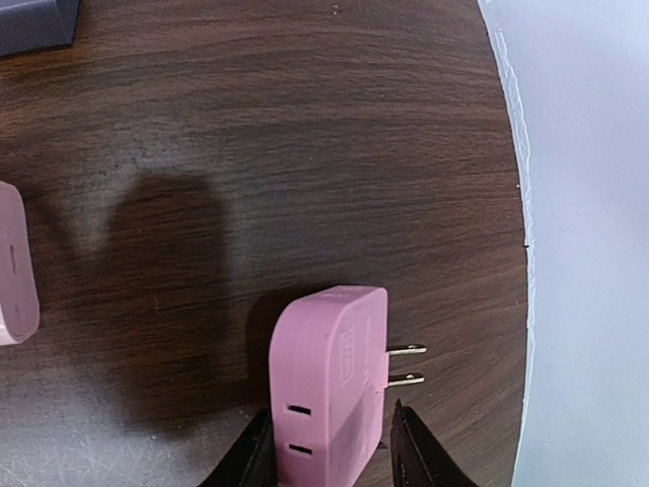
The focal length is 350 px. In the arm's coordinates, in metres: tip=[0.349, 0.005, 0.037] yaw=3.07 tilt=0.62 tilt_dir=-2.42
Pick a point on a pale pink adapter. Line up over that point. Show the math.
Pale pink adapter: at (330, 354)
Spot straight below the gripper: (335, 425)
Gap right in the picture ≈ -0.008 m
Gap up in the picture ≈ 0.028 m
Picture right, in the arm's axes = (cos(yaw), sin(yaw)) = (cos(3.07), sin(3.07)) = (-0.997, 0.072)
Picture up, in the arm's axes = (-sin(yaw), cos(yaw)) = (-0.072, -0.997)
Move = gap right × picture right + gap up × picture up = -0.008 × (-0.997, 0.072) + 0.028 × (-0.072, -0.997) = (0.006, -0.028) m
New position = tip + move = (0.349, 0.005) + (0.006, -0.028) = (0.355, -0.023) m
Length of the move = √(0.006² + (-0.028)²) = 0.029 m
Lined up before the move (within 0.02 m)? 0.029 ≥ 0.02, so no
